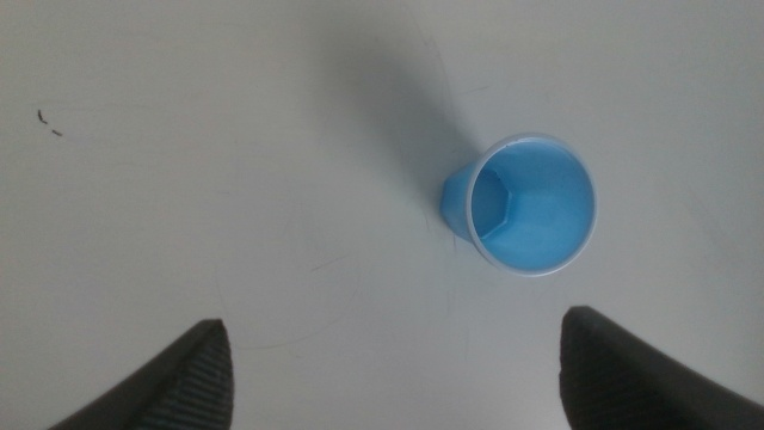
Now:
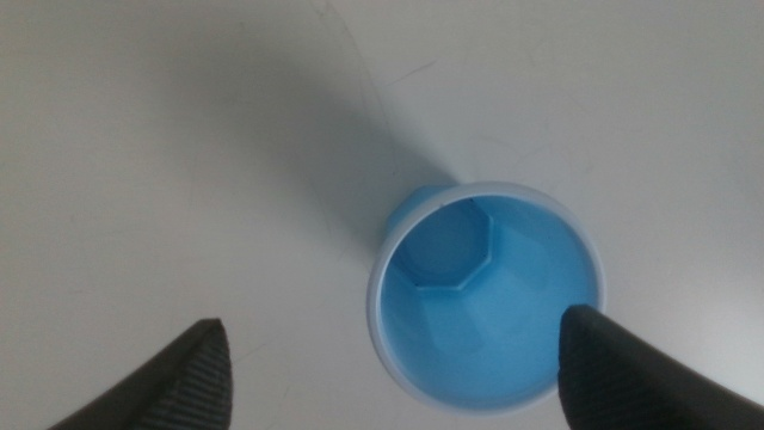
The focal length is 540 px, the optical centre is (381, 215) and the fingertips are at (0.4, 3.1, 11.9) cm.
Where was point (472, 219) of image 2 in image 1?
[498, 190]
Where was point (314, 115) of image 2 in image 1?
[410, 105]
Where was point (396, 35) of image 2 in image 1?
[468, 65]
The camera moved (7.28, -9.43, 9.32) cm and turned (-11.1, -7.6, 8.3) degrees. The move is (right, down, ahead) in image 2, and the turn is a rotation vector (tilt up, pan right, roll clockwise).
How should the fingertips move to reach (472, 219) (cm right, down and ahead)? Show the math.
In image 1: (498, 190)
Lens distortion: small
Corrected for the turn = (498, 190) rotated by (11.1, 7.6, -8.3) degrees = (568, 56)
Parallax in y = 56 - 219 = -163 px
Pixels from centre = 56 - 215 = -159 px
Depth = (focal length * move down - pixels from centre * move ahead) / parallax = (540 * (-9.43) - (-159) * 9.32) / (-163) = (-5092.2 - (-1481.88)) / (-163) = -3610.32 / (-163) = 22.1 cm
Right of the camera = (x - centre x) * depth / focal length = (472 - 381) * 22.1 / 540 = 3.7 cm
Down from the camera = (y - centre y) * depth / focal length = (219 - 215) * 22.1 / 540 = 0.2 cm
Offset = (right, down, depth) - fingertips = (3.7, 0.2, 22.1) - (0.4, 3.1, 11.9) = (3.3, -2.9, 10.2) cm
Would closing now pinch that exact spot? no
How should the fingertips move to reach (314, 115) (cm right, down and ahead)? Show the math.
In image 1: (410, 105)
Lens distortion: small
Corrected for the turn = (410, 105) rotated by (11.1, 7.6, -8.3) degrees = (461, -21)
Parallax in x = 461 - 314 = 147 px
Pixels from centre = 461 - 381 = 80 px
Depth = (focal length * move right - pixels from centre * move ahead) / parallax = (540 * 7.28 - 80 * 9.32) / 147 = (3931.2 - 745.6) / 147 = 3185.6 / 147 = 21.7 cm
Right of the camera = (x - centre x) * depth / focal length = (314 - 381) * 21.7 / 540 = -2.7 cm
Down from the camera = (y - centre y) * depth / focal length = (115 - 215) * 21.7 / 540 = -4.0 cm
Offset = (right, down, depth) - fingertips = (-2.7, -4.0, 21.7) - (0.4, 3.1, 11.9) = (-3.1, -7.1, 9.8) cm
Would closing now pinch that exact spot? no
